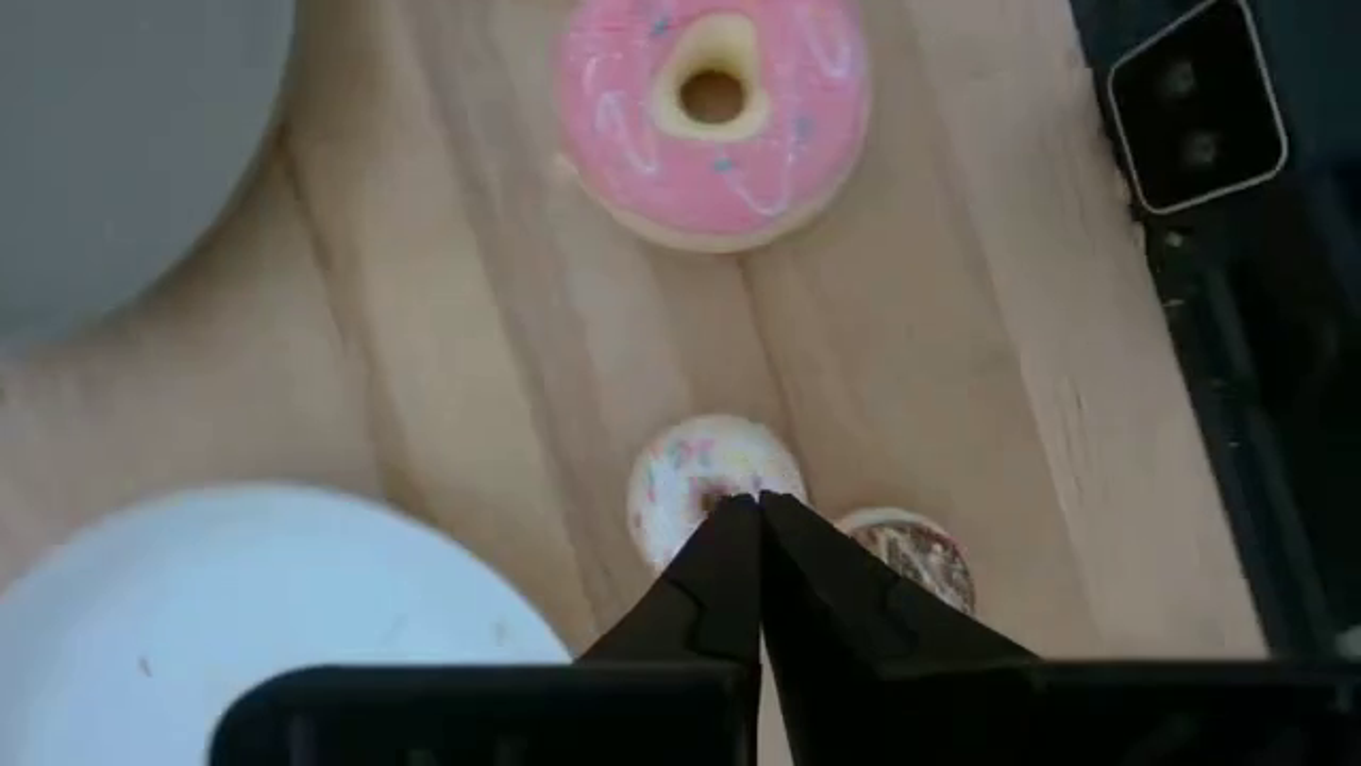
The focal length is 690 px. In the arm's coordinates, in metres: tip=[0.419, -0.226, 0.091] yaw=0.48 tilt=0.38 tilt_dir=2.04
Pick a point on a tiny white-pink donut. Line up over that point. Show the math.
Tiny white-pink donut: at (707, 473)
Spot straight below the gripper: (725, 472)
Offset right in the image ~ -0.004 m
Offset up in the image ~ 0.000 m
Image right, in the arm's axes = (cos(yaw), sin(yaw)) = (cos(0.48), sin(0.48)) = (0.887, 0.462)
Image up, in the arm's axes = (-sin(yaw), cos(yaw)) = (-0.462, 0.887)
Move = offset right * image right + offset up * image up = -0.004 * (0.887, 0.462) + 0.000 * (-0.462, 0.887) = (-0.004, -0.002) m
Goal = tip + move = (0.419, -0.226) + (-0.004, -0.002) = (0.415, -0.228) m
Length of the move = sqrt((-0.004)**2 + (-0.002)**2) = 0.004 m
Lined up before the move (within 0.02 m)? 0.004 < 0.02, so yes
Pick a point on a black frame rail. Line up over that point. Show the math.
Black frame rail: at (1255, 384)
Spot straight below the gripper: (725, 472)
Offset right in the image ~ 0.152 m
Offset up in the image ~ 0.023 m
Image right, in the arm's axes = (cos(yaw), sin(yaw)) = (cos(0.48), sin(0.48)) = (0.887, 0.462)
Image up, in the arm's axes = (-sin(yaw), cos(yaw)) = (-0.462, 0.887)
Move = offset right * image right + offset up * image up = 0.152 * (0.887, 0.462) + 0.023 * (-0.462, 0.887) = (0.124, 0.091) m
Goal = tip + move = (0.419, -0.226) + (0.124, 0.091) = (0.543, -0.135) m
Length of the move = sqrt(0.124**2 + 0.091**2) = 0.154 m
Lined up before the move (within 0.02 m)? 0.154 >= 0.02, so no
